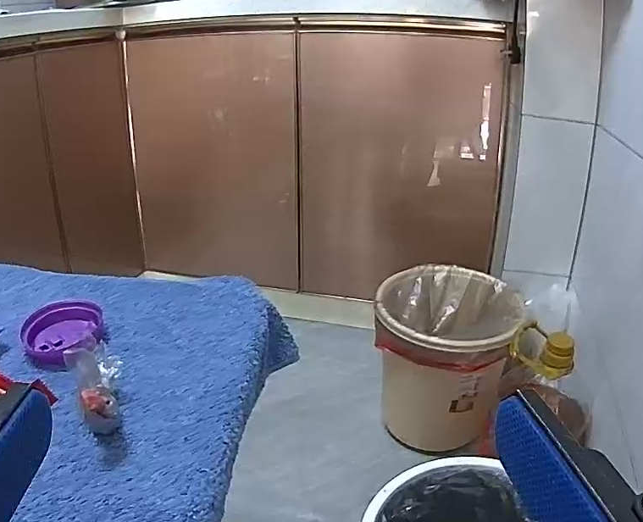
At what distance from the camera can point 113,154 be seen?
3.905 feet

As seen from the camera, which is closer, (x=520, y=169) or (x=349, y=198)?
(x=520, y=169)

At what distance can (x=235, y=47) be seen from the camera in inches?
42.88

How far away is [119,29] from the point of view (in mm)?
1113

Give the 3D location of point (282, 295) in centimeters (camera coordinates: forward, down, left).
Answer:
(133.3, 8.8, 9.9)

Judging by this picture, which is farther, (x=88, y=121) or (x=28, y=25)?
(x=88, y=121)

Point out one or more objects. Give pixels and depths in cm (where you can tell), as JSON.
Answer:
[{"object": "purple lid", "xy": [62, 331]}, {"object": "clear liner", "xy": [444, 352]}, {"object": "oil bottle", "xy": [553, 352], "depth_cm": 65.5}]

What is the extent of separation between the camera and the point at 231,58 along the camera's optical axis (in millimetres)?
1101

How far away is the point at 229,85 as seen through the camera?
112.9 centimetres

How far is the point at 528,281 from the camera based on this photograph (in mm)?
965

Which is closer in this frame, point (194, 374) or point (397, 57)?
point (194, 374)

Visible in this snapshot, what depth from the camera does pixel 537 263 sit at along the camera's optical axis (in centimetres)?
94.6

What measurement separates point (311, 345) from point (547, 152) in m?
0.705

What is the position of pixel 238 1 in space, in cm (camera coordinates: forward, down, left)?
(104.0, -57.1, 17.4)

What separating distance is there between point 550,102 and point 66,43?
0.968 metres

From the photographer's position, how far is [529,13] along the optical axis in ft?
2.501

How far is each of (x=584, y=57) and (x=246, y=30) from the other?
0.705 metres

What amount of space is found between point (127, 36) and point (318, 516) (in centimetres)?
113.2
